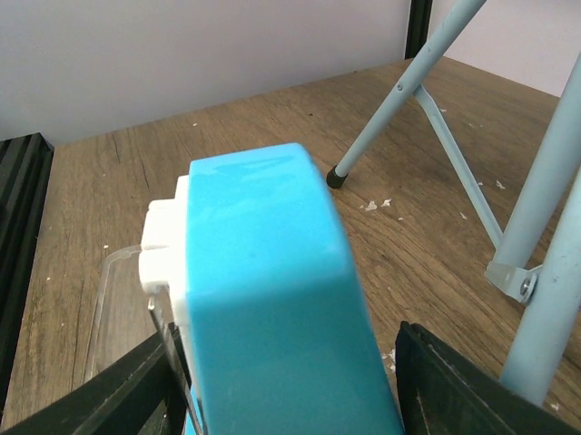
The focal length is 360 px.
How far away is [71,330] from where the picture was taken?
0.28 meters

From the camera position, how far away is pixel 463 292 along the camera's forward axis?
10.80 inches

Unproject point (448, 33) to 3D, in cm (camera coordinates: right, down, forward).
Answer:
(9.3, -10.7, 20.3)

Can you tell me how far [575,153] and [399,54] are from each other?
2.201ft

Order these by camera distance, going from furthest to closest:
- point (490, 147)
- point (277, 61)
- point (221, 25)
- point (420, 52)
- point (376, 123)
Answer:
point (277, 61) > point (221, 25) > point (490, 147) > point (376, 123) > point (420, 52)

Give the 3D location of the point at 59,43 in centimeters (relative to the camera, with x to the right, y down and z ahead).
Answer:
(-33.9, -25.8, 51.7)

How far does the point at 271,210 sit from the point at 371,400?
0.04 meters

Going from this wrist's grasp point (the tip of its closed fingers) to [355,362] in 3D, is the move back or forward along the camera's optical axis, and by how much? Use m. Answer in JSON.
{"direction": "back", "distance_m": 0.037}

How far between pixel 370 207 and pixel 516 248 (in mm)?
157

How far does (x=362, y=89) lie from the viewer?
1.948ft

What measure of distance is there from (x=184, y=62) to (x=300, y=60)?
215mm

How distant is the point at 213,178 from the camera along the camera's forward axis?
6.6 cm

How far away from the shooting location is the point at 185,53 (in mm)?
589

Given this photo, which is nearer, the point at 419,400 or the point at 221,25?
the point at 419,400

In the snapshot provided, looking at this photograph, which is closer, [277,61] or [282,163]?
[282,163]

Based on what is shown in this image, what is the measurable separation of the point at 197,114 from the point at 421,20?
0.49m

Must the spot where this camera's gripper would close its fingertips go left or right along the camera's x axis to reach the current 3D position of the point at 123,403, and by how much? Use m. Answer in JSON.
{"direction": "left", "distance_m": 0.029}

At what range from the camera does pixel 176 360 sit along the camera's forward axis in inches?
3.14

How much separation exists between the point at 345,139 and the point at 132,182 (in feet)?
0.91

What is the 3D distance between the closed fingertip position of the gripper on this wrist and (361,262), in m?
0.22

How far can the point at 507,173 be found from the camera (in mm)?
385

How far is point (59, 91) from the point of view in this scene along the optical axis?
552 millimetres

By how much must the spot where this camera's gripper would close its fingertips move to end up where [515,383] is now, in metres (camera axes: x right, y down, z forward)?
(0.073, 0.020, 0.020)

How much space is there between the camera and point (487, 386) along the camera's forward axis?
61 mm

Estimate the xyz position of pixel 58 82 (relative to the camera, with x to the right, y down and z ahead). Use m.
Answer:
(-0.359, -0.210, 0.546)

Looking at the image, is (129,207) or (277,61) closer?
(129,207)

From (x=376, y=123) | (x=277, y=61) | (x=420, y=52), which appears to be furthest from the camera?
(x=277, y=61)
